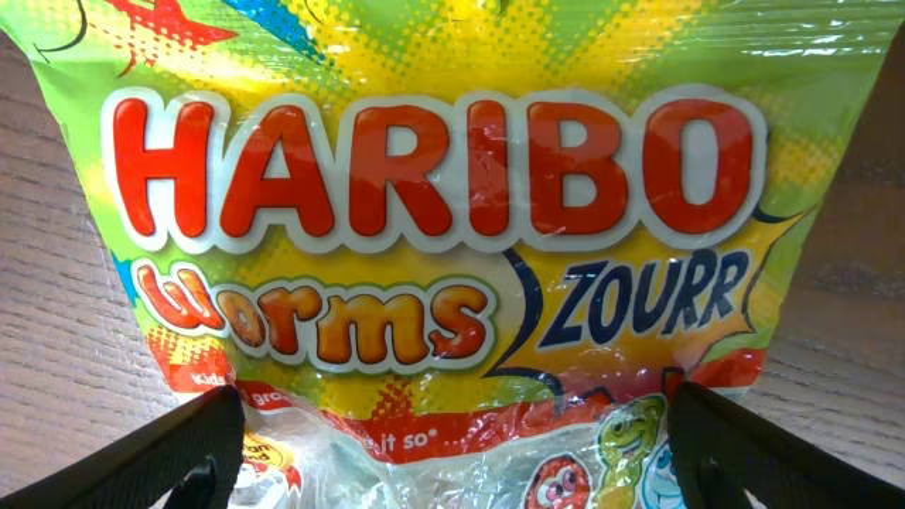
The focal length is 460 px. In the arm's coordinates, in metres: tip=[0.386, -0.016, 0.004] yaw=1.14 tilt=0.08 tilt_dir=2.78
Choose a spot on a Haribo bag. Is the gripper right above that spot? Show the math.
Haribo bag: at (454, 204)
Going straight down, the gripper lands at: (447, 420)
Offset right in the image: about 0.001 m
Offset up in the image: about 0.049 m
Image right, in the arm's axes = (cos(yaw), sin(yaw)) = (cos(1.14), sin(1.14)) = (0.418, 0.909)
Image up, in the arm's axes = (-sin(yaw), cos(yaw)) = (-0.909, 0.418)
Move = offset right * image right + offset up * image up = 0.001 * (0.418, 0.909) + 0.049 * (-0.909, 0.418) = (-0.044, 0.021) m
Goal = tip + move = (0.386, -0.016) + (-0.044, 0.021) = (0.342, 0.005) m
Length of the move = sqrt((-0.044)^2 + 0.021^2) = 0.049 m
Lined up (within 0.02 m)? 0.049 >= 0.02, so no
